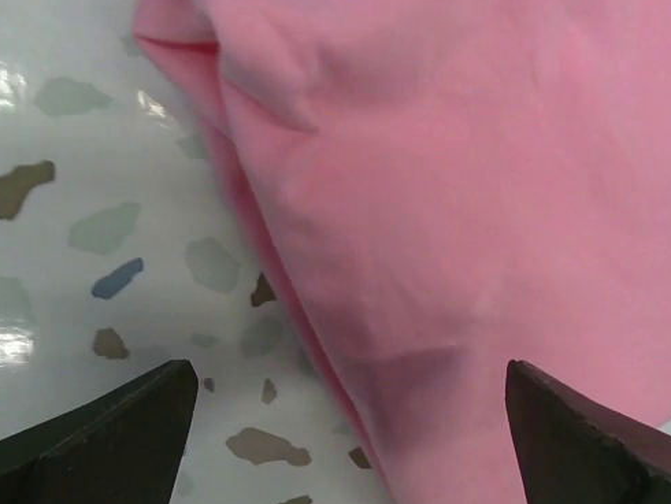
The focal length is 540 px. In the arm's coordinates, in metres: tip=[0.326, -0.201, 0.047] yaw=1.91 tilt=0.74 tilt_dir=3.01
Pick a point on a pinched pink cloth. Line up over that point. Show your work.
Pinched pink cloth: pixel (492, 156)
Going straight down, the gripper lands at: (334, 359)
Gap right in the image ≈ 0.053 m
Gap up in the image ≈ 0.059 m
Image right, in the arm's axes = (cos(yaw), sin(yaw)) = (cos(1.91), sin(1.91)) = (-0.333, 0.943)
Image up, in the arm's axes = (-sin(yaw), cos(yaw)) = (-0.943, -0.333)
Move = gap right × image right + gap up × image up = 0.053 × (-0.333, 0.943) + 0.059 × (-0.943, -0.333) = (-0.073, 0.030) m
Goal = tip + move = (0.326, -0.201) + (-0.073, 0.030) = (0.253, -0.171) m
Distance to move = √((-0.073)² + 0.030²) = 0.079 m
Lined up before the move (within 0.02 m)? 0.079 ≥ 0.02, so no
